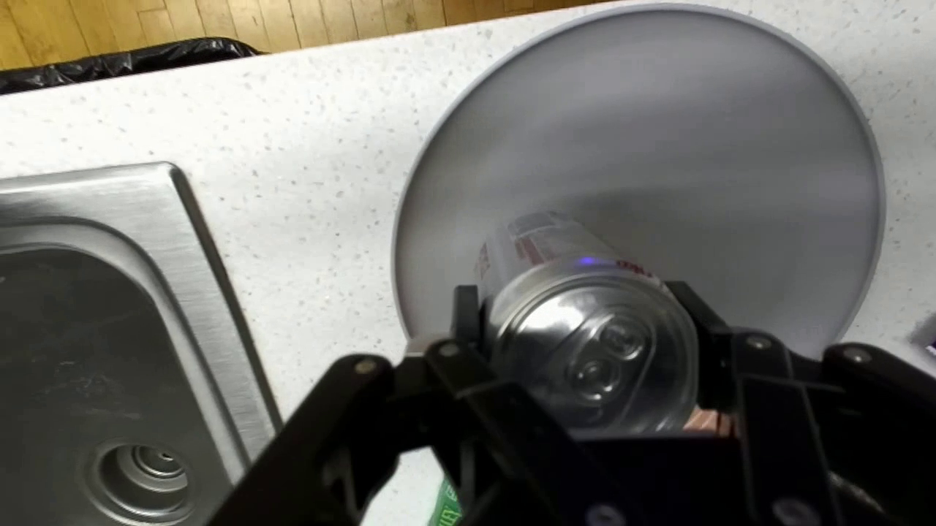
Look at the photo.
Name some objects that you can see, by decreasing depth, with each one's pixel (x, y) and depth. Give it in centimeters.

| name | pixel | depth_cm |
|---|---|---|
| black trash bag | [202, 50] | 58.6 |
| stainless steel sink | [134, 390] | 48.4 |
| round gray plate | [714, 151] | 28.1 |

